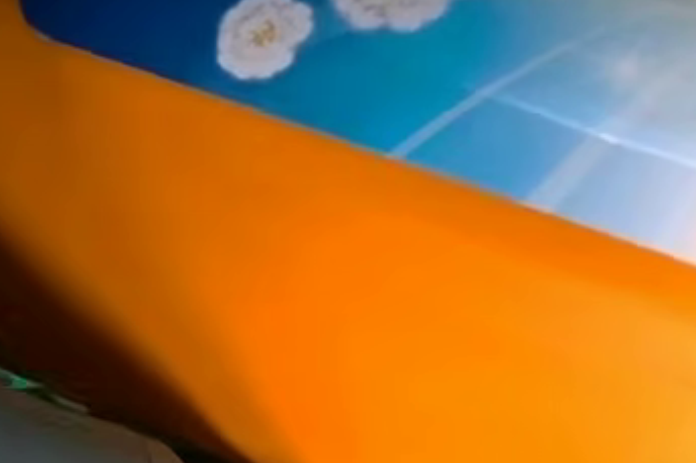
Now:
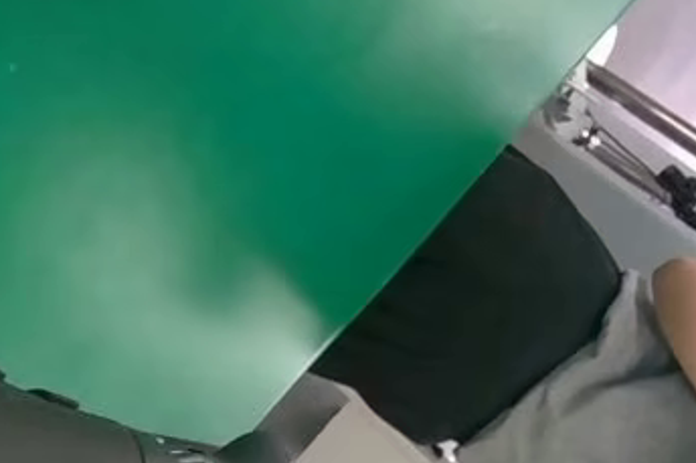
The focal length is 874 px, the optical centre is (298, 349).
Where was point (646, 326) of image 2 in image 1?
out of view
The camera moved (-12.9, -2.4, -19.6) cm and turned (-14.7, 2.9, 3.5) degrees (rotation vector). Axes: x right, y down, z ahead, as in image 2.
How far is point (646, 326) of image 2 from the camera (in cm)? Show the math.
In image 1: out of view, so can't triangulate
Depth by eye ≈ 96.3 cm
